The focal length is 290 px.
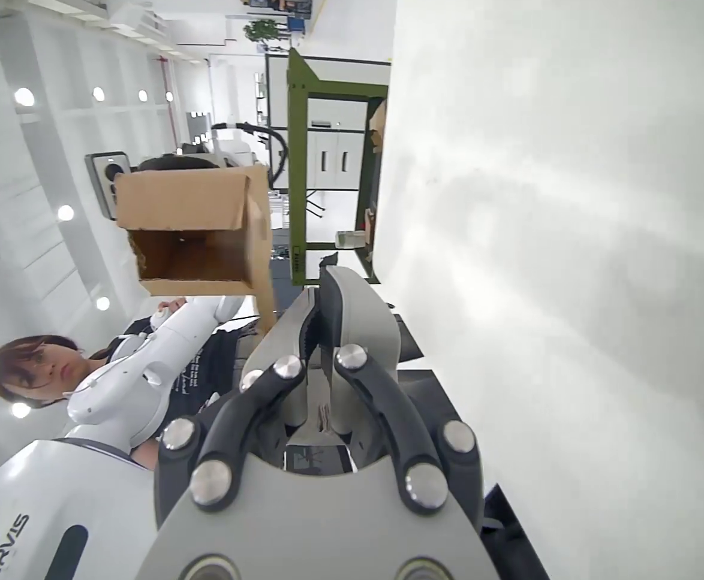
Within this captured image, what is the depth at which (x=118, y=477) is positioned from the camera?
1.023 ft

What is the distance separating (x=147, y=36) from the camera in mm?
3457

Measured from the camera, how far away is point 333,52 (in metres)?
2.64

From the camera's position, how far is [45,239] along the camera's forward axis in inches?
120.32

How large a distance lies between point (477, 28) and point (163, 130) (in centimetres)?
634.0

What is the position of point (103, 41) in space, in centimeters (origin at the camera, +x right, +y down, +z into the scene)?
(-358.4, -360.9, 345.1)

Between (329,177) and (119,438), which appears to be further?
(329,177)

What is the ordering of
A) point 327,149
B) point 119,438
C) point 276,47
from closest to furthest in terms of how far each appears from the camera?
point 119,438
point 327,149
point 276,47

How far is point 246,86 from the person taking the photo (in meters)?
4.21

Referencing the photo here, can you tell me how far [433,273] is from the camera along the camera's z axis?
40.9 centimetres

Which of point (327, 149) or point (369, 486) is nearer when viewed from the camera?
point (369, 486)

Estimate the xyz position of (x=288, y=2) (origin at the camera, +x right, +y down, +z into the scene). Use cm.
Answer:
(-73.7, -338.5, 302.5)

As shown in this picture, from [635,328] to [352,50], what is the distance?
2788 millimetres

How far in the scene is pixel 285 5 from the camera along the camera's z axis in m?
3.05

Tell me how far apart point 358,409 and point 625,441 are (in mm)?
206

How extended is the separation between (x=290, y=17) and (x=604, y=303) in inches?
183.20

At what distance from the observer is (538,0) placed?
0.650 feet

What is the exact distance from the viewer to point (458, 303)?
14.05 inches

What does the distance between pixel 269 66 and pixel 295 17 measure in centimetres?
319.1

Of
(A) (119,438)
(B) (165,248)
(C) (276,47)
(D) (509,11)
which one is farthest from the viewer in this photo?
(C) (276,47)

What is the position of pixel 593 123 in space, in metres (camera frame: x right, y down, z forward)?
(0.158, -0.109, 0.178)

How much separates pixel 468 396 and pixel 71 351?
0.87 m

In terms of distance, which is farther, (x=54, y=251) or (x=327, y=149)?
(x=54, y=251)
